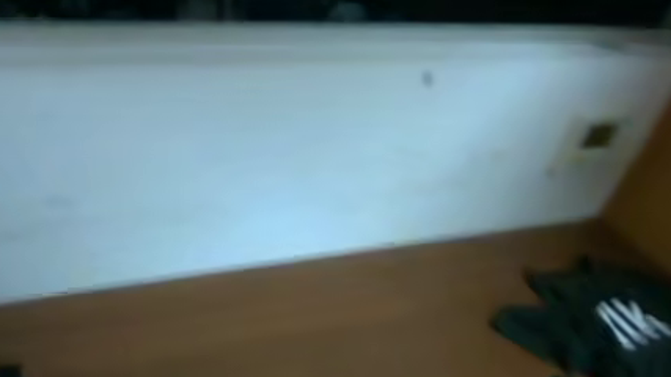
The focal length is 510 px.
* **sensor-to-spot at pixel (247, 91) distance:** 679 millimeters
* **depth of the spot at pixel (126, 186):** 682 millimeters
* **the spot at pixel (333, 296) observed depth:** 828 millimeters
* **farther from lens, the spot at pixel (579, 88) or the spot at pixel (651, 161):** the spot at pixel (651, 161)
* **depth of the spot at pixel (453, 124):** 854 millimeters
* **the spot at pixel (506, 102) camera range:** 872 millimeters
